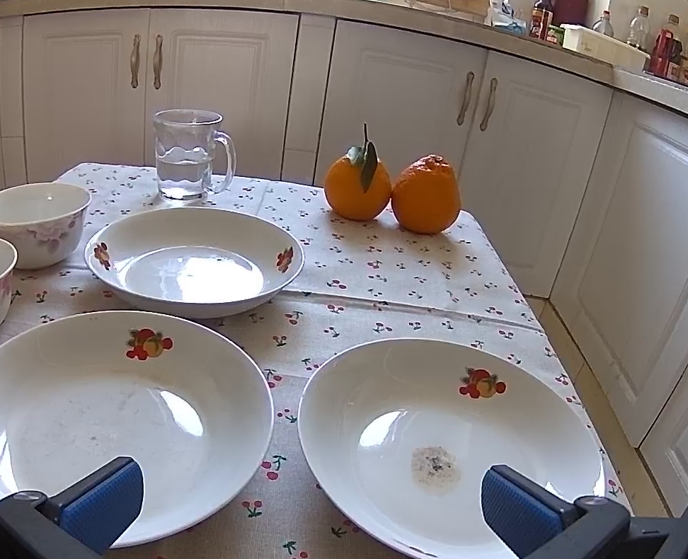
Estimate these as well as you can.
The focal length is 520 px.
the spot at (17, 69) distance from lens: 114.7 cm
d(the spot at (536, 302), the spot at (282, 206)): 114.0 cm
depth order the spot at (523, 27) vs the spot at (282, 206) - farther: The spot at (523, 27)
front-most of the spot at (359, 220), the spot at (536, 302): The spot at (359, 220)
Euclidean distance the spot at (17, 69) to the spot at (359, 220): 115.7 cm
